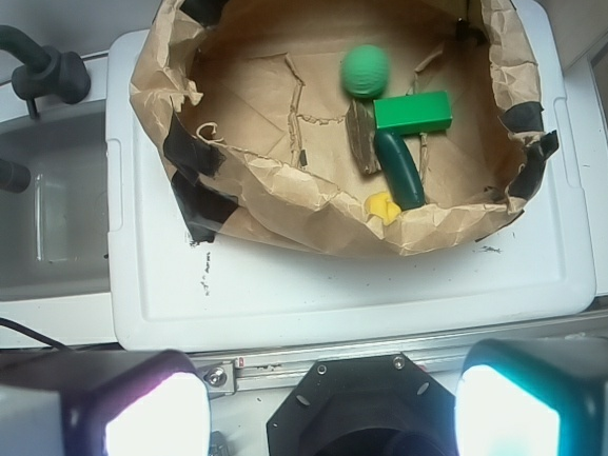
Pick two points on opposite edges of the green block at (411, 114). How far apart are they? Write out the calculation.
Real size ≈ 6.1 cm
Edges: (376, 120), (451, 109)
Size in the image = √((451 - 376)² + (120 - 109)²) = 76 px
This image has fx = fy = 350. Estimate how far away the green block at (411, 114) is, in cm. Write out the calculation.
Distance from the camera = focal length × real size / size in the image = 350 × 6.1 / 76 = 28.1 cm
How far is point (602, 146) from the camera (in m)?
0.283
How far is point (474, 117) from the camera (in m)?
0.283
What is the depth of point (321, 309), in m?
0.282
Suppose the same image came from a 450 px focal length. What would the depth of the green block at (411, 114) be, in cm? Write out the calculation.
Distance from the camera = focal length × real size / size in the image = 450 × 6.1 / 76 = 36.1 cm
